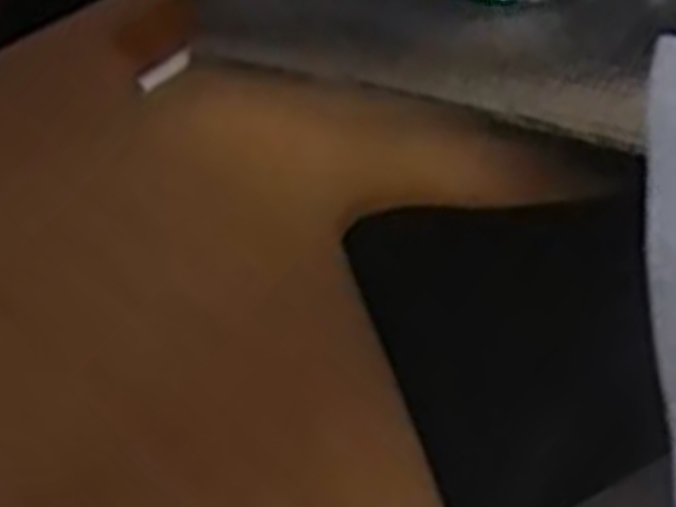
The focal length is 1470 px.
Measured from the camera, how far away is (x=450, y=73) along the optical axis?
2.225ft

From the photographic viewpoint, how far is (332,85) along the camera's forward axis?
28.12 inches

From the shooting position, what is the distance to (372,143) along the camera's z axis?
0.694 m

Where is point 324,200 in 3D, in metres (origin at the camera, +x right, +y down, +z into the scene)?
(-0.005, -0.023, 0.662)

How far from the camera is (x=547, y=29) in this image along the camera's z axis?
0.674m

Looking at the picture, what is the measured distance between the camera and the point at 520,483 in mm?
566

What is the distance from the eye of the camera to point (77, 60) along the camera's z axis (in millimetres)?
812

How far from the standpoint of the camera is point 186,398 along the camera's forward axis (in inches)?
23.60

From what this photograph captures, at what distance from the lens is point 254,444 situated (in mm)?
606

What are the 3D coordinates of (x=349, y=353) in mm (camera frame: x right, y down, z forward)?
(5, 42, 623)

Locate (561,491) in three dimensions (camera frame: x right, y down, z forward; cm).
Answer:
(8.6, 9.2, 56.1)

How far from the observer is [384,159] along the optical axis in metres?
0.689
